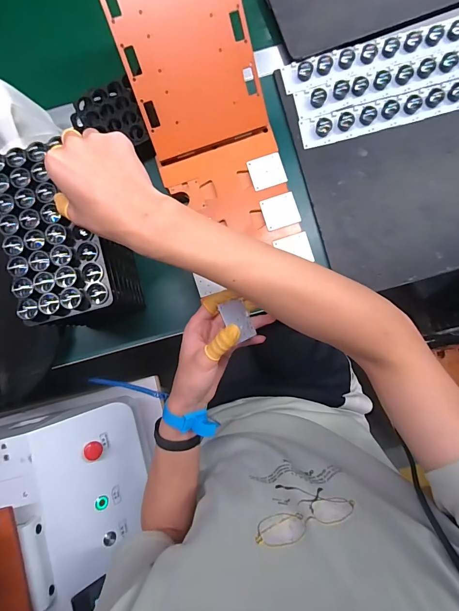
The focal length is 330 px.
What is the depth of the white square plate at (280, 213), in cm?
46.8
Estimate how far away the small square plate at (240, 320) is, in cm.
37.3
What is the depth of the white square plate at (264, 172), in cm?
47.0
